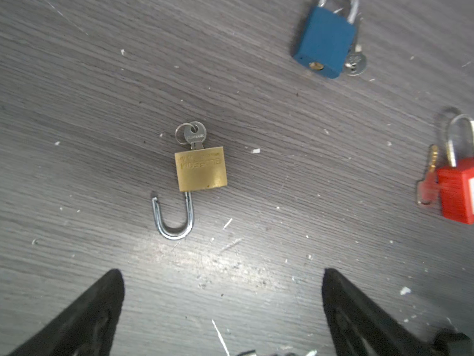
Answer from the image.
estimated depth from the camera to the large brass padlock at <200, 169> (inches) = 5.8
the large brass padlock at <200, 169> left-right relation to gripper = left
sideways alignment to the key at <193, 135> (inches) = left 0.7
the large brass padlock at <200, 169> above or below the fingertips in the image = above
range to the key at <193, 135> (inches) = 5.9
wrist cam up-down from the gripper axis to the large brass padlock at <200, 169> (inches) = up 0.7
